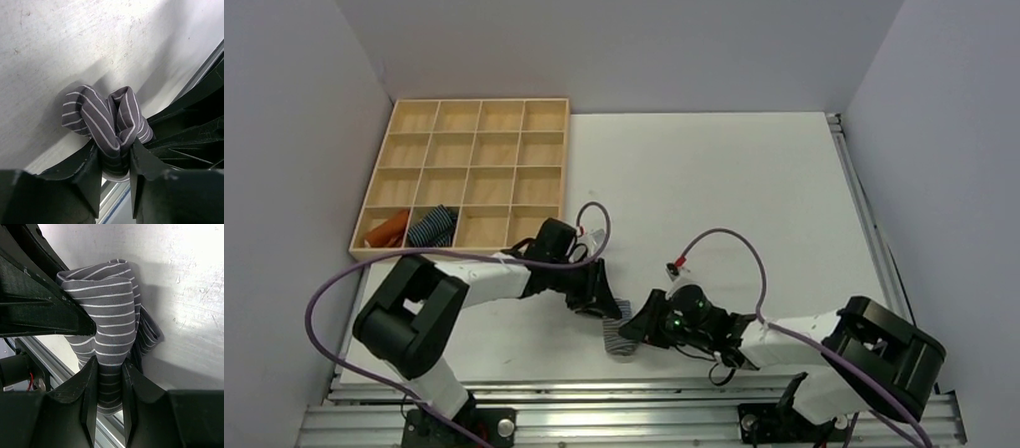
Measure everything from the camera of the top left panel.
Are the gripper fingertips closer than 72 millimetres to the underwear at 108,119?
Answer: yes
